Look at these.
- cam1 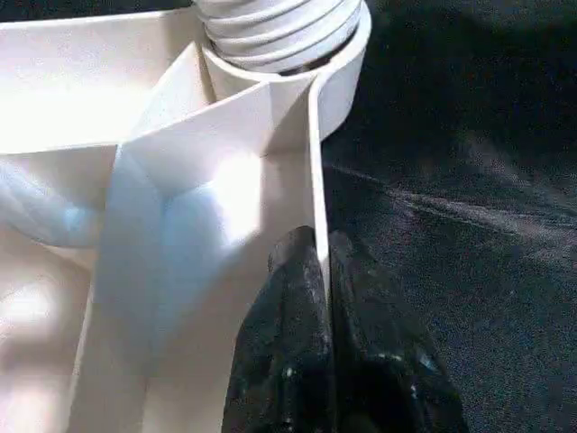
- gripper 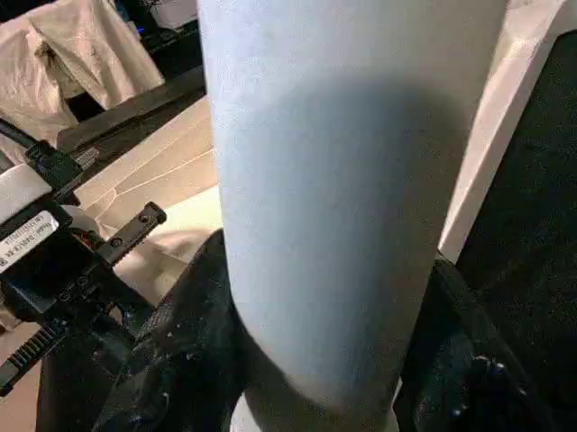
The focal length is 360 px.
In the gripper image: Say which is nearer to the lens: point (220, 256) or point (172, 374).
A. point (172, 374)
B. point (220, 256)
A
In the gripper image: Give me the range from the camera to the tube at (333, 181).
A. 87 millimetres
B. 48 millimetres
B
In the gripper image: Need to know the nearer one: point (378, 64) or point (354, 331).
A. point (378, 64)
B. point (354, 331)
A
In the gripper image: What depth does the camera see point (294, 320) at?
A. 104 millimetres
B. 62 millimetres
B
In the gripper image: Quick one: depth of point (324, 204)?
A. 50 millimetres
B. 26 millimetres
A
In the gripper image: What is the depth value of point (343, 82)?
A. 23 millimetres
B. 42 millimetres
B
